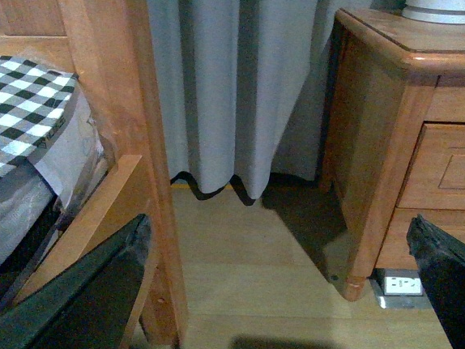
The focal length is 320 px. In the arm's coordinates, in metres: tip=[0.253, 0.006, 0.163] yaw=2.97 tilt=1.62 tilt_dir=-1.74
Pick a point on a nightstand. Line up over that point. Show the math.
Nightstand: pixel (411, 66)
Where the gripper would land: below the picture
Offset right in the picture ≈ 0.185 m
Offset up in the picture ≈ 0.310 m
Picture right, in the arm's axes = (cos(yaw), sin(yaw)) = (cos(2.97), sin(2.97)) = (-0.985, 0.171)
Picture up, in the arm's axes = (-sin(yaw), cos(yaw)) = (-0.171, -0.985)
Move = offset right × picture right + offset up × picture up = 0.185 × (-0.985, 0.171) + 0.310 × (-0.171, -0.985) = (-0.235, -0.274) m
Goal = tip + move = (0.253, 0.006) + (-0.235, -0.274) = (0.018, -0.268) m
Distance to move = √((-0.235)² + (-0.274)²) = 0.361 m
Lined up before the move (within 0.02 m)? 0.361 ≥ 0.02, so no
